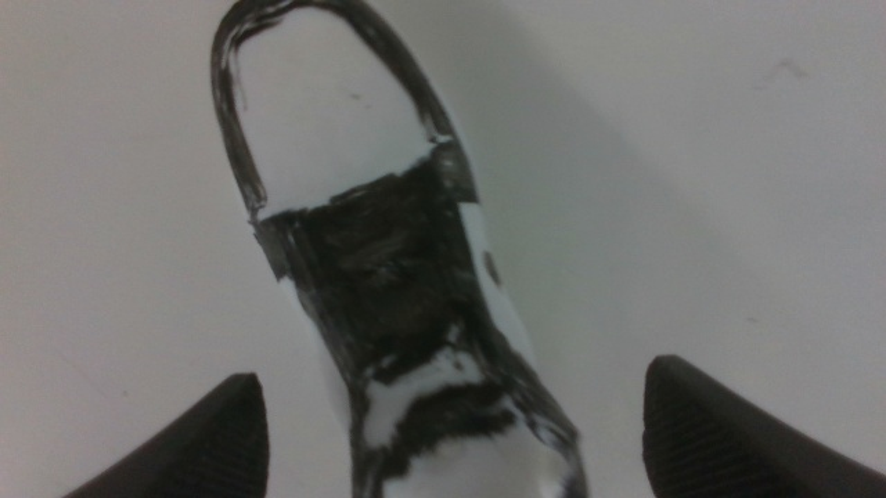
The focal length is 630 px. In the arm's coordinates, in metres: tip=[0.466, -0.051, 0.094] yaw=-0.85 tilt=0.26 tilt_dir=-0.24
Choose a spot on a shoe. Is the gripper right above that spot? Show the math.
Shoe: pixel (456, 385)
Spot straight below the gripper: (464, 412)
Offset right in the image ≈ -0.002 m
Offset up in the image ≈ 0.006 m
Image right, in the arm's axes = (cos(yaw), sin(yaw)) = (cos(-0.85), sin(-0.85)) = (0.660, -0.751)
Image up, in the arm's axes = (-sin(yaw), cos(yaw)) = (0.751, 0.660)
Move = offset right · image right + offset up · image up = -0.002 · (0.660, -0.751) + 0.006 · (0.751, 0.660) = (0.003, 0.005) m
Target = tip + move = (0.466, -0.051) + (0.003, 0.005) = (0.469, -0.046) m
Distance to move = √(0.003² + 0.005²) = 0.006 m
Lined up (within 0.02 m)? 0.006 < 0.02, so yes
